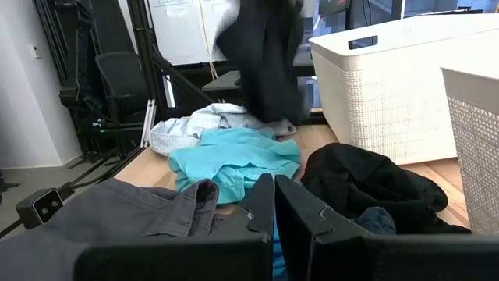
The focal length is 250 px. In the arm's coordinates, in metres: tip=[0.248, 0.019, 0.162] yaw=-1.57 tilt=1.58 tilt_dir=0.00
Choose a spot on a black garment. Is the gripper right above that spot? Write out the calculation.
Black garment: at (352, 176)
Where the gripper would land: below the picture
Gap right in the picture: about 0.122 m
Gap up in the picture: about 0.220 m
Picture right, in the arm's axes = (cos(yaw), sin(yaw)) = (cos(-1.57), sin(-1.57)) = (0.001, -1.000)
Picture up, in the arm's axes = (-sin(yaw), cos(yaw)) = (1.000, 0.001)
Move = gap right * picture right + gap up * picture up = 0.122 * (0.001, -1.000) + 0.220 * (1.000, 0.001) = (0.220, -0.122) m
New position = tip + move = (0.248, 0.019) + (0.220, -0.122) = (0.468, -0.103) m
Distance to move = sqrt(0.220^2 + (-0.122)^2) = 0.252 m
Lined up (within 0.02 m)? 0.252 >= 0.02, so no
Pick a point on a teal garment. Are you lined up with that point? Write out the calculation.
Teal garment: at (238, 153)
Where the gripper would land: below the picture
Gap right in the picture: about -0.044 m
Gap up in the picture: about 0.327 m
Picture right, in the arm's axes = (cos(yaw), sin(yaw)) = (cos(-1.57), sin(-1.57)) = (0.001, -1.000)
Picture up, in the arm's axes = (-sin(yaw), cos(yaw)) = (1.000, 0.001)
Move = gap right * picture right + gap up * picture up = -0.044 * (0.001, -1.000) + 0.327 * (1.000, 0.001) = (0.327, 0.044) m
New position = tip + move = (0.248, 0.019) + (0.327, 0.044) = (0.575, 0.063) m
Distance to move = sqrt(0.327^2 + 0.044^2) = 0.330 m
Lined up (within 0.02 m)? 0.330 >= 0.02, so no
